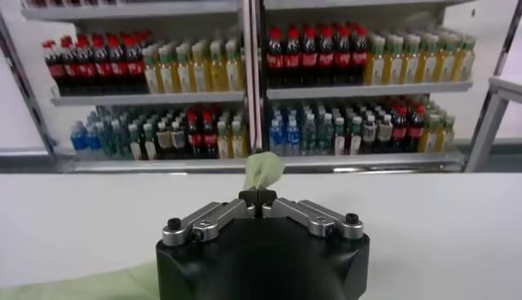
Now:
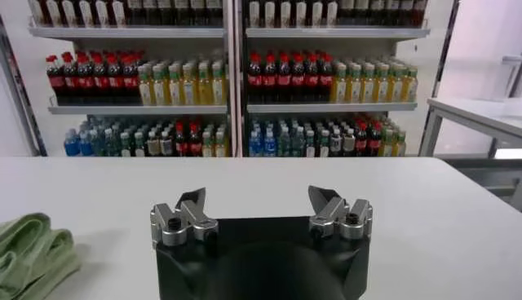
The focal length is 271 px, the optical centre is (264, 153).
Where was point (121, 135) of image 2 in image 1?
[130, 127]
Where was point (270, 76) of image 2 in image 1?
[293, 55]
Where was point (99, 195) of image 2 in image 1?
[57, 248]
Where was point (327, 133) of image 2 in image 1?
[359, 120]
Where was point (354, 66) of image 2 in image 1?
[394, 39]
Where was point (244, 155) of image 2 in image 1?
[263, 147]
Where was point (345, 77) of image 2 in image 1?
[383, 53]
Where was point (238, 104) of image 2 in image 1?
[256, 89]
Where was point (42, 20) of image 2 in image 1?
[33, 1]
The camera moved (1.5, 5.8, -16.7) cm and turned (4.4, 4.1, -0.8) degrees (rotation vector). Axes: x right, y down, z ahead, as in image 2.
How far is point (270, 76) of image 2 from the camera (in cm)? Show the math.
Same point in image 1: (293, 55)
Lens distortion: small
With the camera's turn undone = (293, 55) rotated by (-4.4, -4.1, 0.8) degrees = (274, 79)
Disparity in x = 274 - 270 = 4 px, too small to triangulate
Depth by eye ≈ 134.5 cm
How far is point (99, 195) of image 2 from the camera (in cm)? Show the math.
Same point in image 1: (57, 248)
Lens distortion: small
With the camera's turn undone = (57, 248) rotated by (-4.4, -4.1, 0.8) degrees = (15, 276)
Disparity in x = 15 - 99 = -84 px
Pixels from centre = 15 - 264 = -249 px
Depth = (focal length · move right - pixels from centre · move ahead) / disparity = (271 · 1.5 - (-249) · (-16.7)) / (-84) = (406.5 - 4158.3) / (-84) = -3751.8 / (-84) = 44.7 cm
